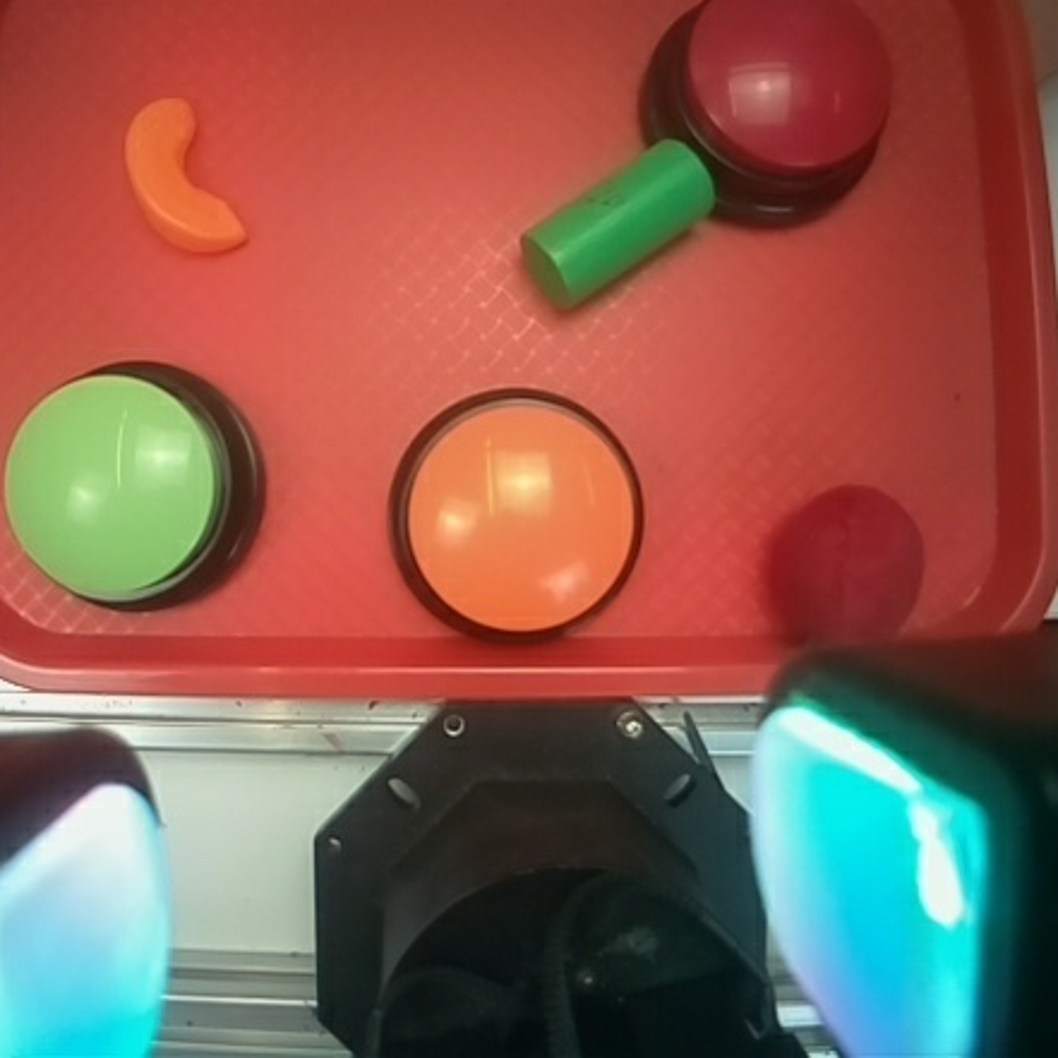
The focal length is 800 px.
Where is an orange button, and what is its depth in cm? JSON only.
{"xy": [517, 517], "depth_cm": 25.2}
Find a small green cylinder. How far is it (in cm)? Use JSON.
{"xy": [617, 224], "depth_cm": 26.9}
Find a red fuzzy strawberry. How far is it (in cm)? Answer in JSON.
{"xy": [845, 562], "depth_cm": 25.1}
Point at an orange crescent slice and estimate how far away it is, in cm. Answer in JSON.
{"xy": [178, 178], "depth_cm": 28.7}
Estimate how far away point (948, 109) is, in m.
0.298
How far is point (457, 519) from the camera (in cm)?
25.3
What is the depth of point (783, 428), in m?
0.294
